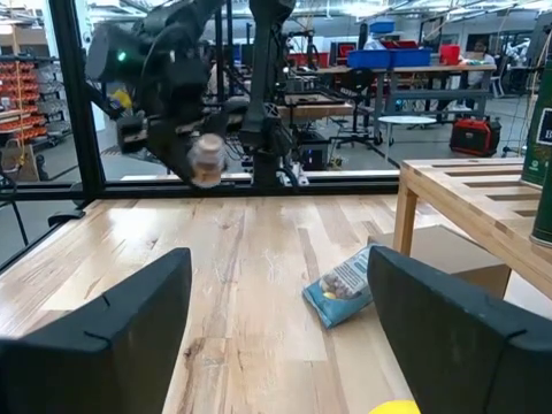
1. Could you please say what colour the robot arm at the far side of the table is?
Black
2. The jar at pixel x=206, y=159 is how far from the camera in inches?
18.0 inches
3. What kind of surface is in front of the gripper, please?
A light wooden tabletop
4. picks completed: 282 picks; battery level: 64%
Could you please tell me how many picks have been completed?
So far, 282 picks have been completed.
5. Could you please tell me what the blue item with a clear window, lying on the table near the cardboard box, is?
A bag of packaged food
